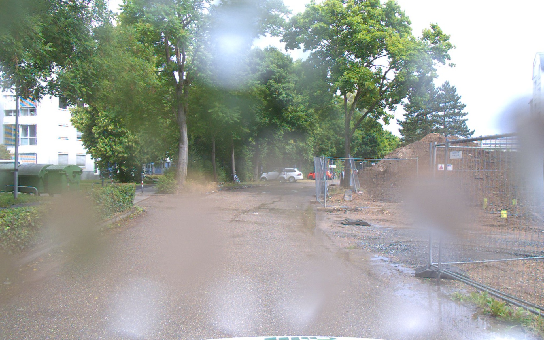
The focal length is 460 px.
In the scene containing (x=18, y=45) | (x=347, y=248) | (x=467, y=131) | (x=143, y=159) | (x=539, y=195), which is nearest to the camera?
(x=18, y=45)

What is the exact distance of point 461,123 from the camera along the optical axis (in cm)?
7792

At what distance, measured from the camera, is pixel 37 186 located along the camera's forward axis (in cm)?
2025

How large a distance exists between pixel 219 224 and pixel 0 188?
13.2 meters

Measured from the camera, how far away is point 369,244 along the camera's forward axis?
10.7 metres

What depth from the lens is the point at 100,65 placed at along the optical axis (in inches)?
372

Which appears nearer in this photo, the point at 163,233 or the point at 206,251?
the point at 206,251

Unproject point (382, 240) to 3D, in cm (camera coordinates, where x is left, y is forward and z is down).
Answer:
(-262, 1134, 173)

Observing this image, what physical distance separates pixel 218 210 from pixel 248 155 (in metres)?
27.9

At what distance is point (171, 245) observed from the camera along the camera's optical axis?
31.4 ft

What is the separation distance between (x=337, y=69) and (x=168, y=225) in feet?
49.1

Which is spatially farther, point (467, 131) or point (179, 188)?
point (467, 131)

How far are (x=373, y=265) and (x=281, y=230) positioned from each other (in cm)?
474

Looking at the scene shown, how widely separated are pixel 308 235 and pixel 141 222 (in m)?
5.03

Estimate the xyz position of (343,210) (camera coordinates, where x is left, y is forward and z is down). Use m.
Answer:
(-2.64, 17.91, 1.60)

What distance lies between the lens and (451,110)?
262 feet

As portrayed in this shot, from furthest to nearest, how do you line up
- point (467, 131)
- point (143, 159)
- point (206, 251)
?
point (467, 131)
point (143, 159)
point (206, 251)

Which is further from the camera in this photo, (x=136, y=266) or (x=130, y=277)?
(x=136, y=266)

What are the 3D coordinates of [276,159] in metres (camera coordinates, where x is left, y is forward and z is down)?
(-0.05, 51.29, -0.85)

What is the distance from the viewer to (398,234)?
486 inches

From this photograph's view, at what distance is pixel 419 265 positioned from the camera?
26.6 feet

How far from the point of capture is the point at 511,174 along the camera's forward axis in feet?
66.4

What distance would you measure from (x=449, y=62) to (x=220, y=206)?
13988 mm
